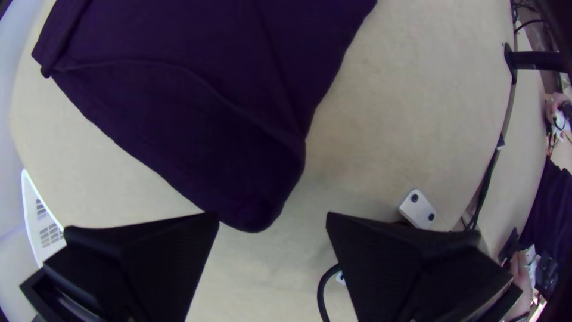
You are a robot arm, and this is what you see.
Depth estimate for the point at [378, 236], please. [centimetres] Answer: 6.4 cm
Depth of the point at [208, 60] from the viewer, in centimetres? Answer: 12.8 cm
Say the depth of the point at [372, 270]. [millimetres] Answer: 66 mm
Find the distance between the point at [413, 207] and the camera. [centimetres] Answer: 15.5 cm
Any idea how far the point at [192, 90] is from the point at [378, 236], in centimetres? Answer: 14.3 cm
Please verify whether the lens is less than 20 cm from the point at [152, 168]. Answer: Yes
